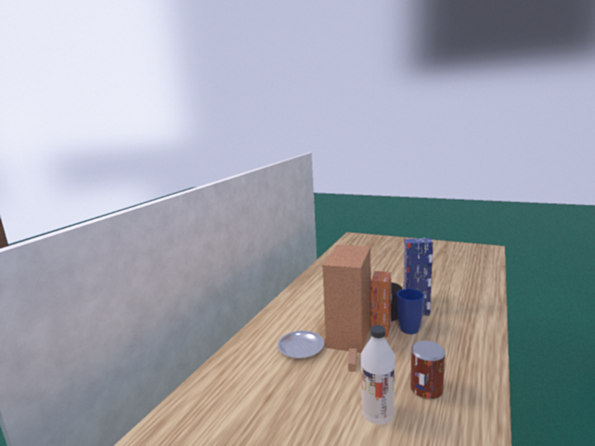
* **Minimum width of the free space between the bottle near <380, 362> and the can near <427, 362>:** 69 mm
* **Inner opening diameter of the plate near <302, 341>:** 121 mm
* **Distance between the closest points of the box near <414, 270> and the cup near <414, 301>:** 38 mm
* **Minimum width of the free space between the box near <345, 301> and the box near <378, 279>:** 10 mm
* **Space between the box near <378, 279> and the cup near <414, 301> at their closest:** 18 mm
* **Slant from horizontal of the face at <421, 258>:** 90 deg
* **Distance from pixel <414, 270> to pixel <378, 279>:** 158 mm
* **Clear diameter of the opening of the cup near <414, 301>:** 69 mm
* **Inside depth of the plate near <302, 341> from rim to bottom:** 13 mm
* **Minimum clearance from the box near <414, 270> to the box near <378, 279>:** 74 mm
